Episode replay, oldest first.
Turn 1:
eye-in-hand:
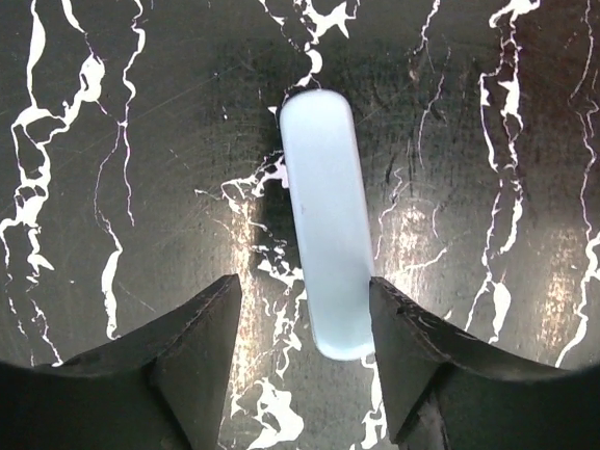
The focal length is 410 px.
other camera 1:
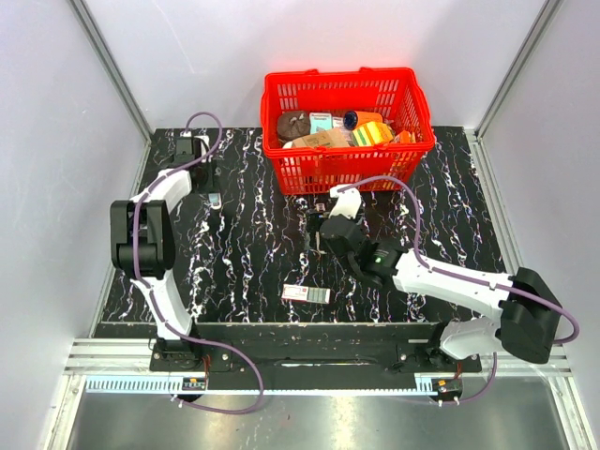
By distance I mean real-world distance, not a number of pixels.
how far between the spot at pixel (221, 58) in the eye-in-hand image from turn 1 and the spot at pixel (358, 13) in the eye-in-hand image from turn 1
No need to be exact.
approximately 64 mm
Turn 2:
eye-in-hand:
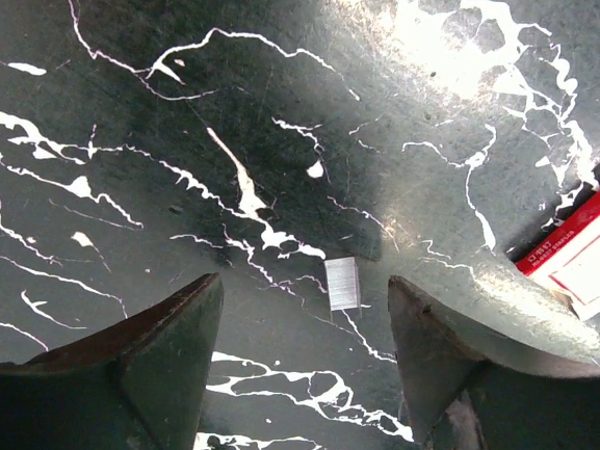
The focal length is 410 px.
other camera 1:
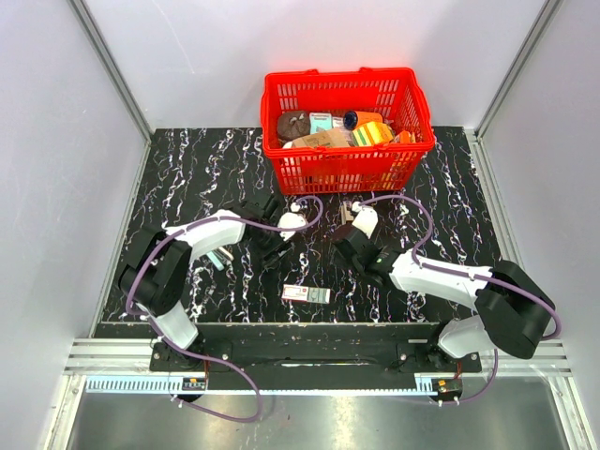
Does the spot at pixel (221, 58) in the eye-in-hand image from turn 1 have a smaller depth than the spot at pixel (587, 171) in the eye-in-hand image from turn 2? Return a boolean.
false
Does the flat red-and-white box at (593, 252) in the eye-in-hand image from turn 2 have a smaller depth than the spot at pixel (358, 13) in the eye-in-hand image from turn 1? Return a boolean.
true
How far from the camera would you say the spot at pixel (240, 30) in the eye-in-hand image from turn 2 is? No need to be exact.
approximately 124 mm
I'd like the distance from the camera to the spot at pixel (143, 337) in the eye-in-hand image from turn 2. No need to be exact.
approximately 86 mm
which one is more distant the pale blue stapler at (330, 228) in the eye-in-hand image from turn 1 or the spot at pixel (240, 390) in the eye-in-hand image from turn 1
the spot at pixel (240, 390) in the eye-in-hand image from turn 1
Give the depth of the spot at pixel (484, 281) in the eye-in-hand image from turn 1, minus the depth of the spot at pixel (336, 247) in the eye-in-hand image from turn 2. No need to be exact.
41 mm
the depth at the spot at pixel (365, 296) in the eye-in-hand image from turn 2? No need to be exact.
approximately 169 mm
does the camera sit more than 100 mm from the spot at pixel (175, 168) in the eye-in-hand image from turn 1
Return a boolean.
true
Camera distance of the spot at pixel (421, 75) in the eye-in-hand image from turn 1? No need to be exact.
approximately 183 mm
